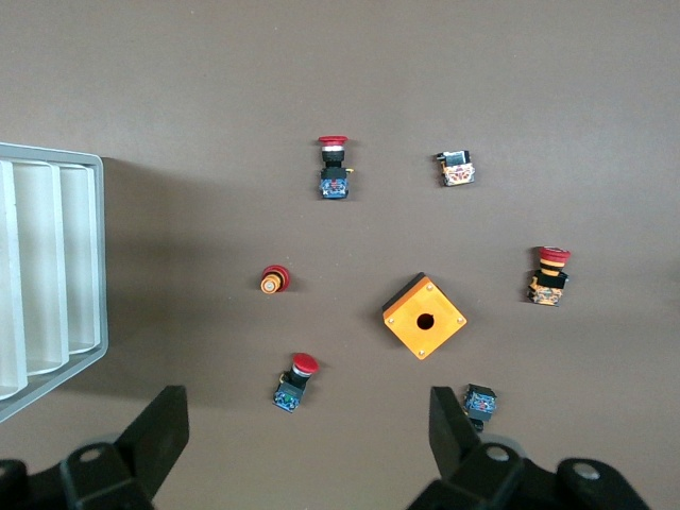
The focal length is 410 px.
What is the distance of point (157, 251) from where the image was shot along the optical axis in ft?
1.875

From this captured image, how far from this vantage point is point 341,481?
2.059 feet

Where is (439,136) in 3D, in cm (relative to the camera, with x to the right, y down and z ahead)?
(12.4, -15.8, 52.9)

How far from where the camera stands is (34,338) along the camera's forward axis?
1.594 feet

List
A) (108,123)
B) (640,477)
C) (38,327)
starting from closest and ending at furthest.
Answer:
(38,327) < (108,123) < (640,477)

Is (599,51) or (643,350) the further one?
(643,350)

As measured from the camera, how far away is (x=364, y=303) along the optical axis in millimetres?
574

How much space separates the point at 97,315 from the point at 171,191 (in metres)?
0.205

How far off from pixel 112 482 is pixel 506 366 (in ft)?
1.897

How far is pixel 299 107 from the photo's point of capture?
529mm

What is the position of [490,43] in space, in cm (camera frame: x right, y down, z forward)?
(18.3, -26.9, 50.7)

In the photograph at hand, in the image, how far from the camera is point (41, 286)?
0.481 metres

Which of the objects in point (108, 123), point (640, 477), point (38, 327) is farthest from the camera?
point (640, 477)

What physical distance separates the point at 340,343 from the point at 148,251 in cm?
29.9

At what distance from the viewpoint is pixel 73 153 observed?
0.499m

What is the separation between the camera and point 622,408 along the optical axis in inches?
23.16

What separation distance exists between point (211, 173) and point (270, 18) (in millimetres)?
208

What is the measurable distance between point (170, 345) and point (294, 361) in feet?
0.616

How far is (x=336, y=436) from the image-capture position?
24.15 inches

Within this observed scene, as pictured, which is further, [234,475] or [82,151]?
[234,475]

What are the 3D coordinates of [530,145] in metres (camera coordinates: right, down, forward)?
(0.242, -0.147, 0.527)

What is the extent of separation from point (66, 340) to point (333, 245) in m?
0.359

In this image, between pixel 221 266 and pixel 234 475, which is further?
pixel 234 475
